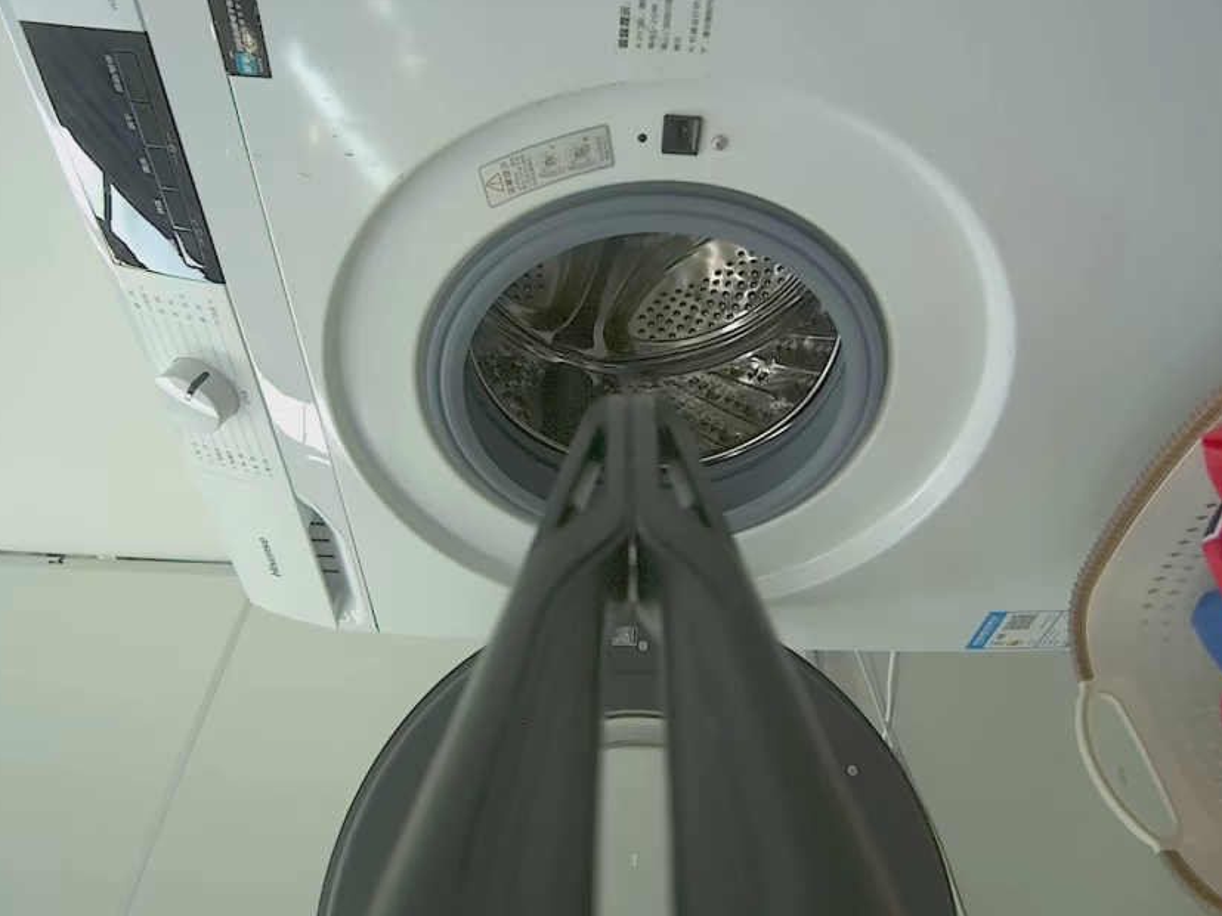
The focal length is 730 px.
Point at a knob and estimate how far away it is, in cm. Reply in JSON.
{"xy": [197, 390], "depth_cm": 51.6}
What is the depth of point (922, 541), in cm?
61.8
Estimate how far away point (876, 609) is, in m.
0.683
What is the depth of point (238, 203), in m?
0.430
